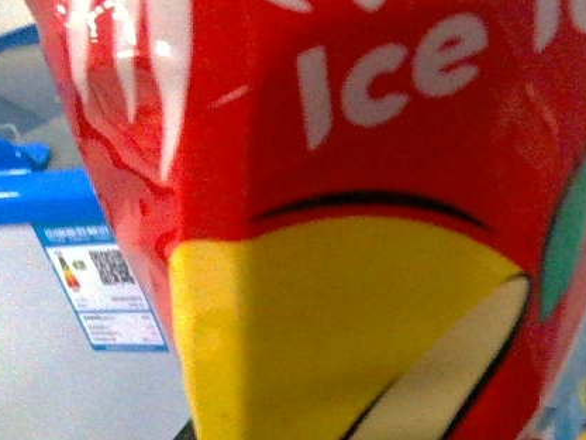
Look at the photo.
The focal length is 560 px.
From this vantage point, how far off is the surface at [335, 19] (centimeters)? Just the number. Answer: 4.8
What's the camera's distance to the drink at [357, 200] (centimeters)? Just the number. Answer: 5.3
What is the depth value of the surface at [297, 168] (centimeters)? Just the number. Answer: 5.2
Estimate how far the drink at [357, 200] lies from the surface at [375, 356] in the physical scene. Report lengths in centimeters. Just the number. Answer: 1.7
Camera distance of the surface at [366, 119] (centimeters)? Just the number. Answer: 5.1
